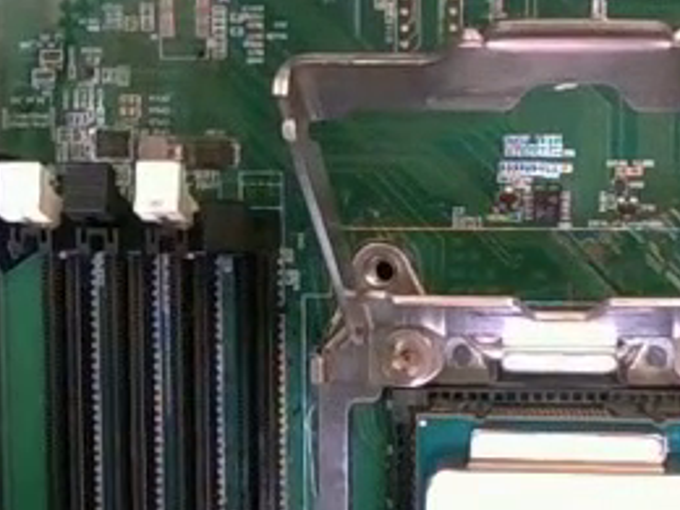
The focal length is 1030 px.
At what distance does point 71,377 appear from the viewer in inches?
6.78

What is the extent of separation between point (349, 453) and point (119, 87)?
70 millimetres

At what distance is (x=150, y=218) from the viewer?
0.154 meters

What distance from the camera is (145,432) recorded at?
0.561ft

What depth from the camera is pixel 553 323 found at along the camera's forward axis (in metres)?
0.154

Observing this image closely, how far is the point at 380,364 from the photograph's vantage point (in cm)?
16.0

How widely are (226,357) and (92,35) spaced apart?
0.056 metres

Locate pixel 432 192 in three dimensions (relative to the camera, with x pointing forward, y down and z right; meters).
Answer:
(0.164, -0.010, 0.015)

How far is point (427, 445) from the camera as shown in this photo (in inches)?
6.13

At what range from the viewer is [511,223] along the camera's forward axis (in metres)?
0.161

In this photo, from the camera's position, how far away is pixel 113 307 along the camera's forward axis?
6.70 inches

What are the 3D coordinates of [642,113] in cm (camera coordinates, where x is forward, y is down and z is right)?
(15.7, -2.2, 4.7)

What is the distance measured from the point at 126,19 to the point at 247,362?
0.191 feet

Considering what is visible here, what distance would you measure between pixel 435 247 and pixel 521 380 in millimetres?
25

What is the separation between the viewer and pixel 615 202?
15.8cm

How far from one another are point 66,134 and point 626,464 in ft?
0.338

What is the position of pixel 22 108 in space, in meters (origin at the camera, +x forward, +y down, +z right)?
(0.175, -0.024, -0.051)
